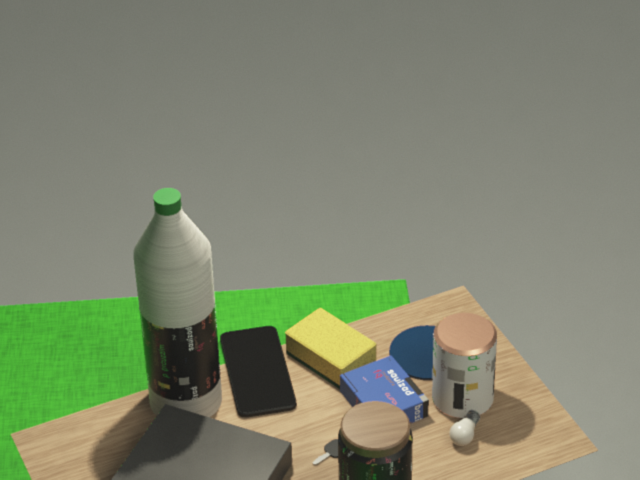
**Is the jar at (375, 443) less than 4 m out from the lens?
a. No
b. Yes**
b

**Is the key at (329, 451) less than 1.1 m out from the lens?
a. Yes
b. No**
b

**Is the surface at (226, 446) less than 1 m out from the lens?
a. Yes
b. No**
b

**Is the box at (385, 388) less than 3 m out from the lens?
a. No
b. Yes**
b

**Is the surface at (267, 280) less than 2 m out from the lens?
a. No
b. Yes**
a

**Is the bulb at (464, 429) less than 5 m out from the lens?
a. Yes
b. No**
a

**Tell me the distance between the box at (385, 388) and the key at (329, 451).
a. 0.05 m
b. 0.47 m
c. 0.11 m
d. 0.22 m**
c

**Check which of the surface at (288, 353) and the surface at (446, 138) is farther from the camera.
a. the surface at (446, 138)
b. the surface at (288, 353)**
a

